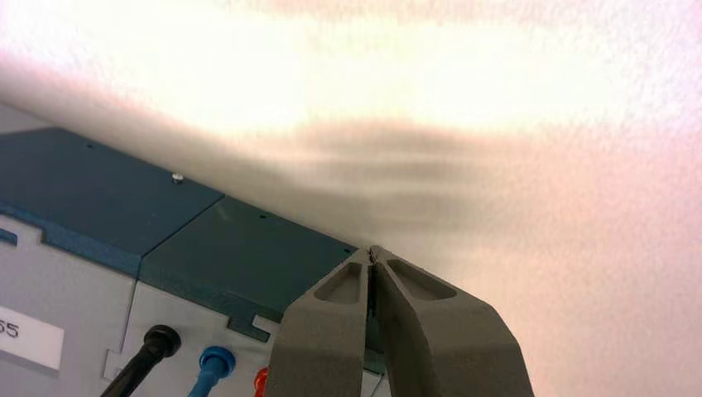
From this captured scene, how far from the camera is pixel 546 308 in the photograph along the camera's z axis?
213 millimetres

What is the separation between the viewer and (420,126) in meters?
0.184

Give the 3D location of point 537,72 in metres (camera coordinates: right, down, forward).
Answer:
(0.092, -0.061, 0.172)

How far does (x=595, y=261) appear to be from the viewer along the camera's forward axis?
20.0 centimetres

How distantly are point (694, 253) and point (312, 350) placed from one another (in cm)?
23.4

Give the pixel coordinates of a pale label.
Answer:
(29, 336)

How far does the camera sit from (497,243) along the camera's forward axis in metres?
0.202

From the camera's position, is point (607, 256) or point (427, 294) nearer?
point (427, 294)

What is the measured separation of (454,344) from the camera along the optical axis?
7.1cm

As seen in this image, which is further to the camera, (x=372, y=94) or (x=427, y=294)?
(x=372, y=94)

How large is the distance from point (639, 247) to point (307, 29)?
0.216m

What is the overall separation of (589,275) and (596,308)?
24 millimetres

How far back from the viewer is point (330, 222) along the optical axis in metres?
0.205

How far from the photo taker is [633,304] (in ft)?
0.682

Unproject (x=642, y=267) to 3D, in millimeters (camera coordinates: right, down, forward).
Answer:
(168, 41, 199)

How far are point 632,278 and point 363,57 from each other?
198 mm

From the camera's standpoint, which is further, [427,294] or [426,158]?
[426,158]

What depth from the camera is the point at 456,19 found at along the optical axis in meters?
0.167
